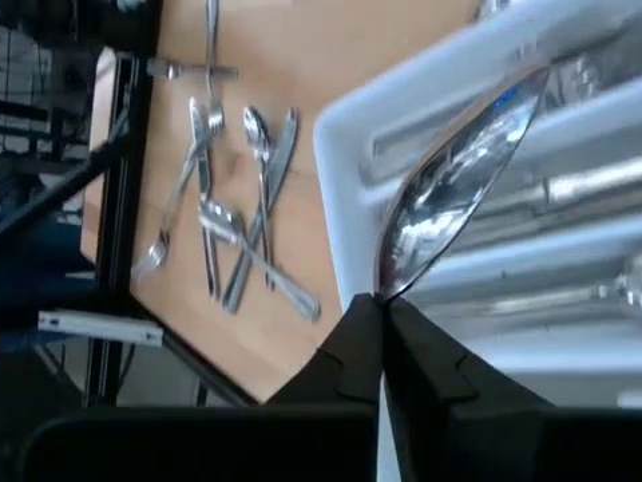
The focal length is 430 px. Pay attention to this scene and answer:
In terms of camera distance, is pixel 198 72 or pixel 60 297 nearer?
pixel 198 72

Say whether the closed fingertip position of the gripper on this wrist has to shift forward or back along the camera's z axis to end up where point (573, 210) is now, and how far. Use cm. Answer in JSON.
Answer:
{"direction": "forward", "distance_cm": 11.9}

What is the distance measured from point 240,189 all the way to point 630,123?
13.39 inches

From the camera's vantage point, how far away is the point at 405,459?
8.2 cm

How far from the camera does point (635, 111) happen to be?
7.91 inches

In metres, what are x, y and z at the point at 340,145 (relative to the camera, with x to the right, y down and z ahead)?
(0.014, -0.069, 0.314)

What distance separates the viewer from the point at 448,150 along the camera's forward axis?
109mm

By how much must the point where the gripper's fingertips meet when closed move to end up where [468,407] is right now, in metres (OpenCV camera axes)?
(0.003, 0.003, -0.053)

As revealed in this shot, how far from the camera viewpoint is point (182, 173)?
1.700 ft

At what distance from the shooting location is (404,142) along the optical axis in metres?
0.301

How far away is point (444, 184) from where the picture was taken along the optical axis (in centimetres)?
10.9

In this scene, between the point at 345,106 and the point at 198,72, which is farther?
the point at 198,72

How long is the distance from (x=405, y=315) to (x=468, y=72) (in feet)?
0.709

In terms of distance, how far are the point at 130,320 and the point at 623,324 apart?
0.553 meters

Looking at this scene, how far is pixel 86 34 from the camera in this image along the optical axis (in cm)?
50.9

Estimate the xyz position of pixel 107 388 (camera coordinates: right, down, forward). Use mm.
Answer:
(-318, 221, 661)

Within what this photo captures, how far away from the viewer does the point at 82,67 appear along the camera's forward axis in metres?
2.505

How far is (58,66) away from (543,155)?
10.253 feet

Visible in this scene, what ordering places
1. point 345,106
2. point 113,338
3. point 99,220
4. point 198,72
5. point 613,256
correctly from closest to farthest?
point 613,256, point 345,106, point 198,72, point 113,338, point 99,220

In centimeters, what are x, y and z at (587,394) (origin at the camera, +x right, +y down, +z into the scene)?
(14.9, 8.6, 23.4)

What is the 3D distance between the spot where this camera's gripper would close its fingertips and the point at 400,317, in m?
0.022

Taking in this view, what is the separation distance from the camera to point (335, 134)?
311 mm

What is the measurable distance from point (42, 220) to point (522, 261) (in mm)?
527

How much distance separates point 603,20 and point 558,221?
0.103m

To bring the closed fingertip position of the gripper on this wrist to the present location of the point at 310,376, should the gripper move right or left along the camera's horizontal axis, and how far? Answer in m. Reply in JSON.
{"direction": "left", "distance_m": 0.017}

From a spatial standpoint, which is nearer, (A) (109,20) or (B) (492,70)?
(B) (492,70)

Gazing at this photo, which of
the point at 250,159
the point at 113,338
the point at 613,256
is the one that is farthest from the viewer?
the point at 113,338
